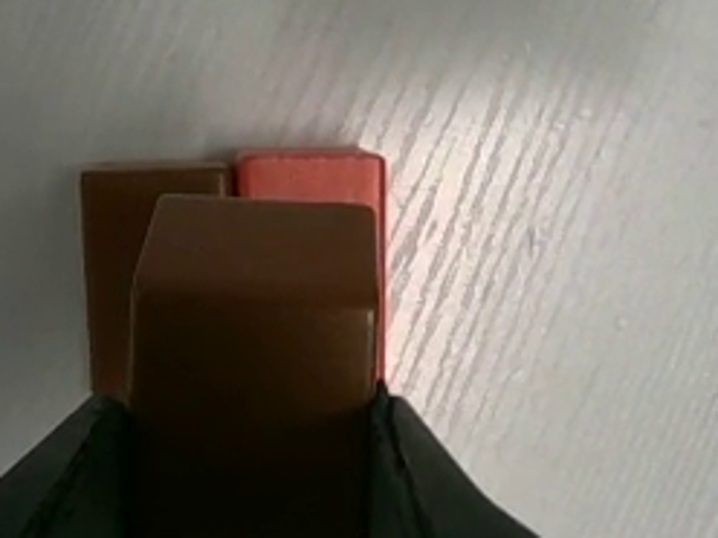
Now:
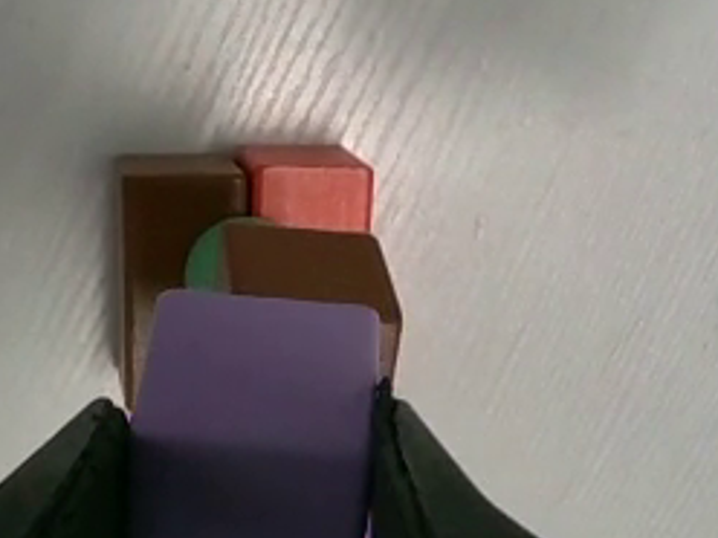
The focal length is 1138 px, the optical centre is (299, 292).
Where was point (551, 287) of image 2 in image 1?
[629, 316]
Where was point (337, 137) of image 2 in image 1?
[354, 137]
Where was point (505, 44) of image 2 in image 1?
[548, 22]
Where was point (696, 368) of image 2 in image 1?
out of view
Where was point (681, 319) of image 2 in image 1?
out of view
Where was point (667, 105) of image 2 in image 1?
out of view
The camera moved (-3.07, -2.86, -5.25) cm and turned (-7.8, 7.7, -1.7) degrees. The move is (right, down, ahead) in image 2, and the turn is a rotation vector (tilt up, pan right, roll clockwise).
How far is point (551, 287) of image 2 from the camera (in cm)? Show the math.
Same point in image 1: (629, 316)
Lens distortion: small
Without the rotation = (629, 316) rotated by (7.8, -7.7, 1.7) degrees = (471, 169)
Parallax in y = 169 - 287 = -118 px
Pixels from centre = 169 - 292 = -123 px
Depth = (focal length × move down - pixels from centre × move ahead) / parallax = (1138 × (-2.86) - (-123) × (-5.25)) / (-118) = (-3254.68 - 645.75) / (-118) = -3900.43 / (-118) = 33.1 cm
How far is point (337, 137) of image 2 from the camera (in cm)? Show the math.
Same point in image 1: (354, 137)
Lens distortion: small
Without the rotation = (354, 137) rotated by (7.8, -7.7, 1.7) degrees = (207, -26)
Parallax in y = -26 - 137 = -163 px
Pixels from centre = -26 - 292 = -318 px
Depth = (focal length × move down - pixels from centre × move ahead) / parallax = (1138 × (-2.86) - (-318) × (-5.25)) / (-163) = (-3254.68 - 1669.5) / (-163) = -4924.18 / (-163) = 30.2 cm
